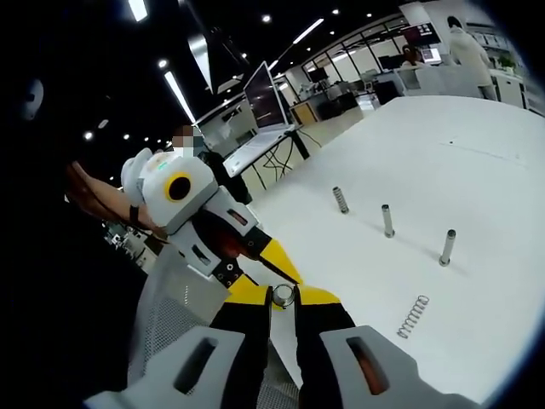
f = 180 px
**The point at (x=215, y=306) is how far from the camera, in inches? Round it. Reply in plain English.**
Along the camera's viewing axis, the point at (x=215, y=306) is 11 in out.

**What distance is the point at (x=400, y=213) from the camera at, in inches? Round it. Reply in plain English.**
The depth of the point at (x=400, y=213) is 10 in.

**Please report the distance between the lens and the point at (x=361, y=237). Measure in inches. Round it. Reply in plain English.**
The point at (x=361, y=237) sits 11 in from the camera.

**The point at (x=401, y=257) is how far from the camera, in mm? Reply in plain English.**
The point at (x=401, y=257) is at a depth of 206 mm.

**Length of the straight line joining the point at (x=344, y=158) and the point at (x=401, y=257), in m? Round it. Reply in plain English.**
Straight-line distance, the point at (x=344, y=158) to the point at (x=401, y=257): 0.40 m.

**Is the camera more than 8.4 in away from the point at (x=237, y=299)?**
no

